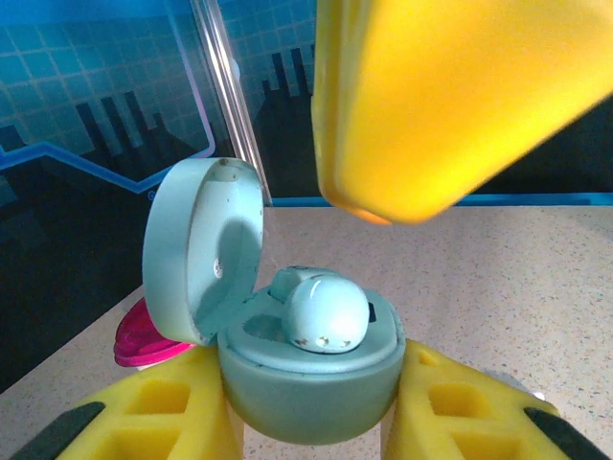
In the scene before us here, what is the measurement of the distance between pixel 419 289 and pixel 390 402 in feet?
1.356

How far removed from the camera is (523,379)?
0.323m

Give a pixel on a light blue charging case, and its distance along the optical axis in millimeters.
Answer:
(311, 388), 60 millimeters

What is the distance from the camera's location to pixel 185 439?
0.199 feet

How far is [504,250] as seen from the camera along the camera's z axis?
0.495 meters

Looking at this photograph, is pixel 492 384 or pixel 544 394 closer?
pixel 492 384

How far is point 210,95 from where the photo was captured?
76.7 cm

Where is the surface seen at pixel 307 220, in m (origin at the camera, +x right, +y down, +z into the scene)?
(0.003, -0.016, 0.718)

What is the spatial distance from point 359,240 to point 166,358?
371 mm

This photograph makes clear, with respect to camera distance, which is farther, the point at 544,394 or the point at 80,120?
the point at 80,120

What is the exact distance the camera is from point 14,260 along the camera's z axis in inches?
18.66

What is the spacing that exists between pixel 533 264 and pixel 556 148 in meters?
0.245

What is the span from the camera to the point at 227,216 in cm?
9.0

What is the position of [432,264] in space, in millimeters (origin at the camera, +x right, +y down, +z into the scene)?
(170, 48, 502)

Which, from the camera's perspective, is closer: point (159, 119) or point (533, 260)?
point (533, 260)

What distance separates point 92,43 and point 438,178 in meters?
0.671

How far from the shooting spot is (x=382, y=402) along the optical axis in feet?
0.220

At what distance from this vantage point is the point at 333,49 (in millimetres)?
72
